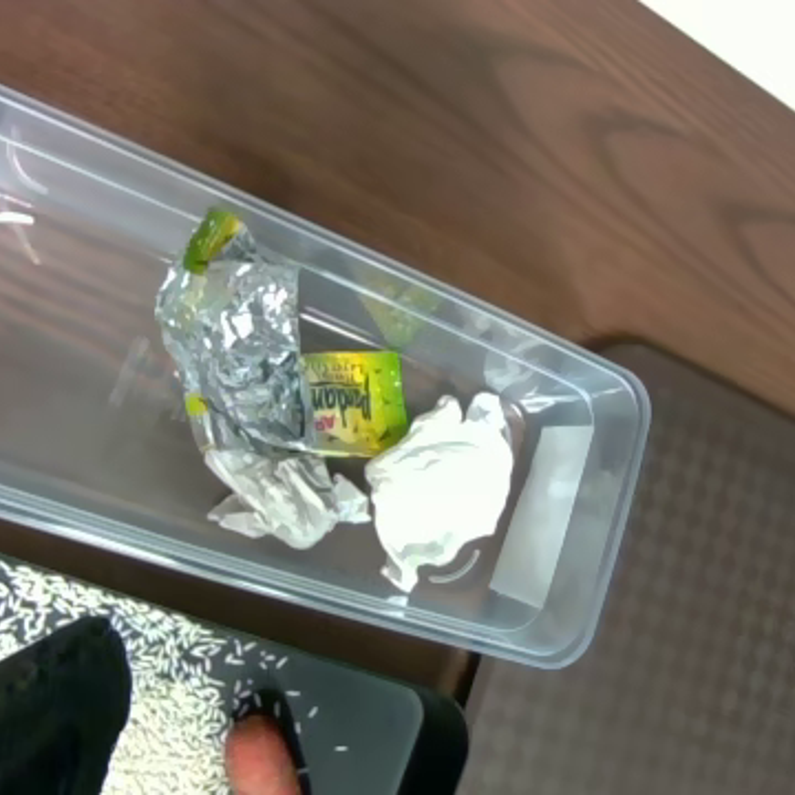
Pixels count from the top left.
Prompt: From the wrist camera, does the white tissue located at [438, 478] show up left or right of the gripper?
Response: left

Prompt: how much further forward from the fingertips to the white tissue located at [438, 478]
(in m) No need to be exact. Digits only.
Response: 0.23

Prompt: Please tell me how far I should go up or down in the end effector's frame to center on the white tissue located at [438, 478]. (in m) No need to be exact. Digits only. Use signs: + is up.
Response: -0.12

